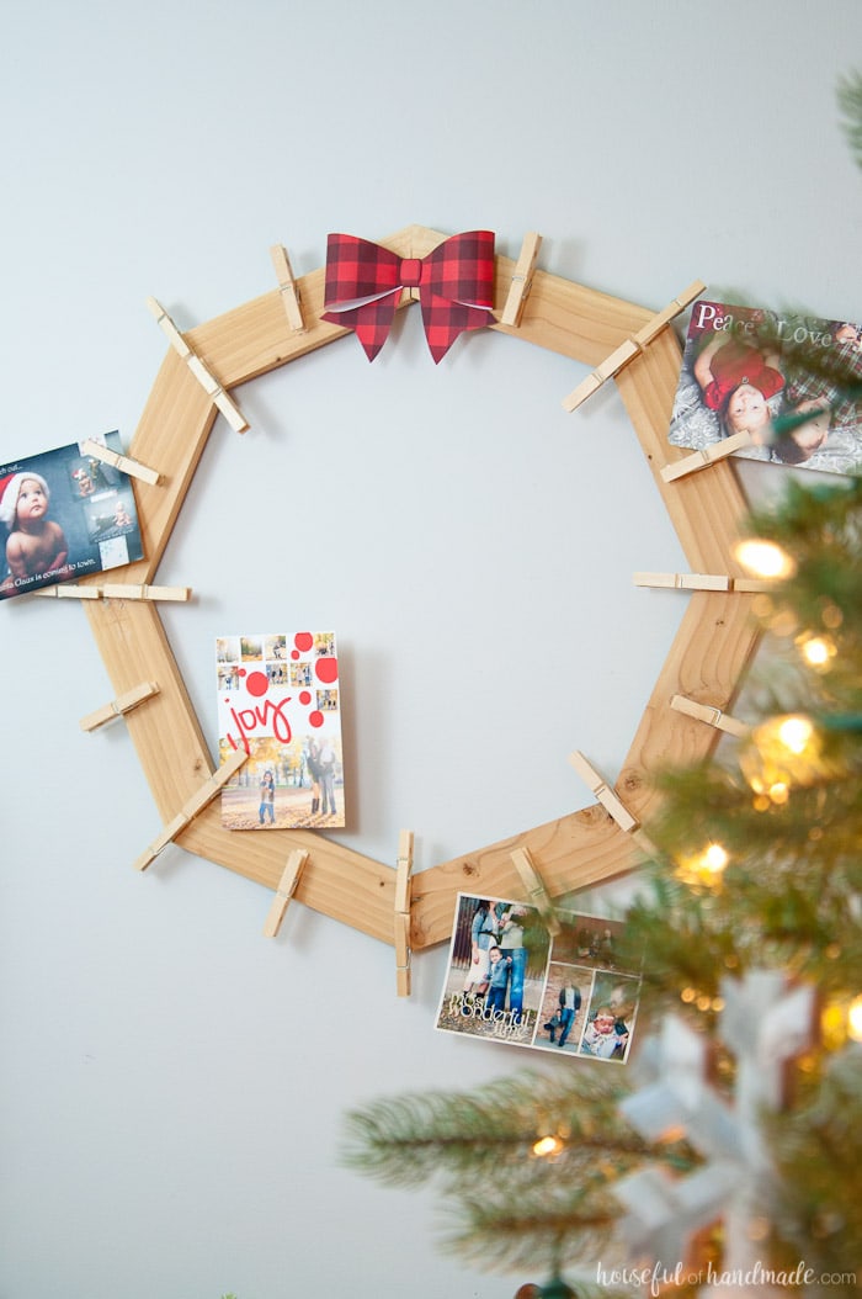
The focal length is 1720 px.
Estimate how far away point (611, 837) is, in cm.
151.3
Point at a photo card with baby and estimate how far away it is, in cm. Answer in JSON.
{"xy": [536, 980], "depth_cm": 152.3}
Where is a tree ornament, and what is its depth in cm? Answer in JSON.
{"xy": [714, 1127], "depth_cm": 80.2}
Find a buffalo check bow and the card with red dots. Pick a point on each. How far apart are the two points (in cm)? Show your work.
Buffalo check bow: at (390, 272), depth ≈ 154.1 cm
Card with red dots: at (281, 730), depth ≈ 158.9 cm
Difference across the image ≈ 42.3 cm
Depth difference = 158.9 - 154.1 = 4.8 cm
Total distance = sqrt(difference across the image^2 + depth difference^2) = sqrt(42.3^2 + 4.8^2) = 42.6 cm
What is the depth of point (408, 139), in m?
1.556
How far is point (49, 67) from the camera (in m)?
1.661
